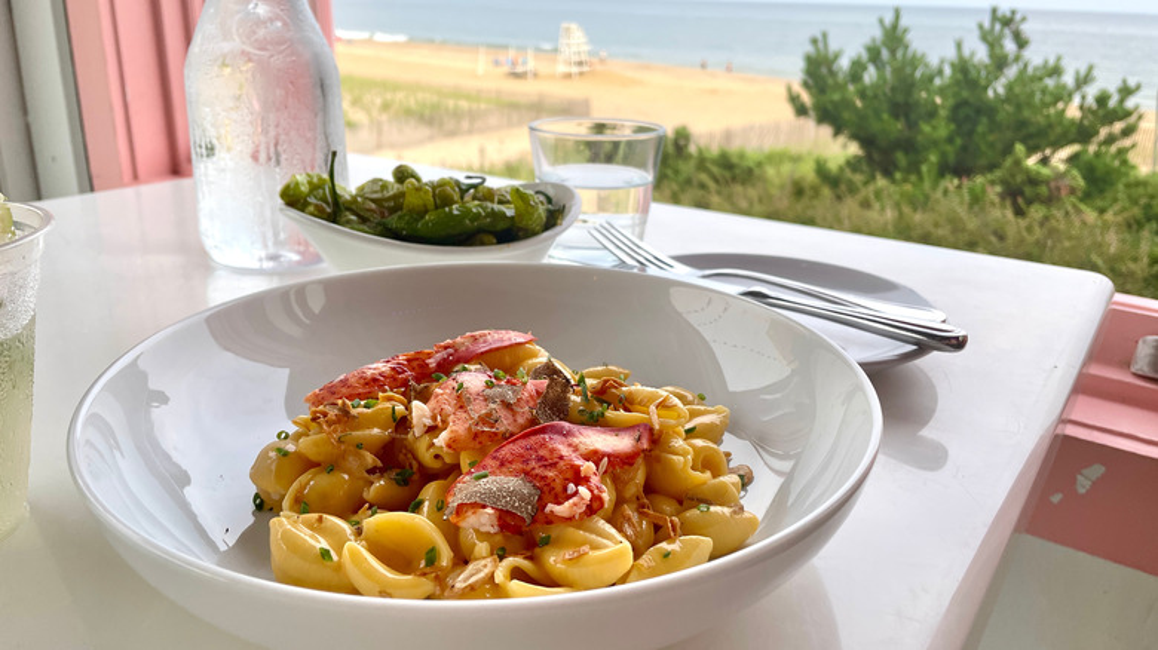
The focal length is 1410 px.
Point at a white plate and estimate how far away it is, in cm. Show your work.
Location: (829, 279)
Edge pixels: (677, 255), (927, 350)
Size in pixels = √((927 − 677)² + (350 − 255)²) = 267 px
Real size ≈ 12.0 cm
Distance from the camera = focal length × real size / size in pixels = 1410 × 12.0 / 267 = 63.4 cm
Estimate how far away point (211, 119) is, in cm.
65.7
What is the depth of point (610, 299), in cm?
54.5
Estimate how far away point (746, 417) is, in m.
0.494
